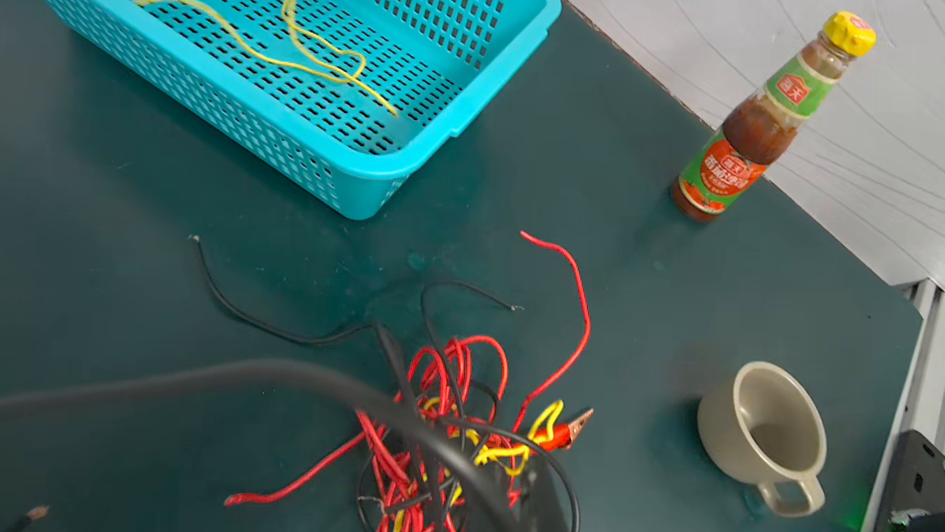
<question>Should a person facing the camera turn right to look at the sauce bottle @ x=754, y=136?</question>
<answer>no</answer>
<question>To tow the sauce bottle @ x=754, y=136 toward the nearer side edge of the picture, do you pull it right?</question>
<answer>yes</answer>
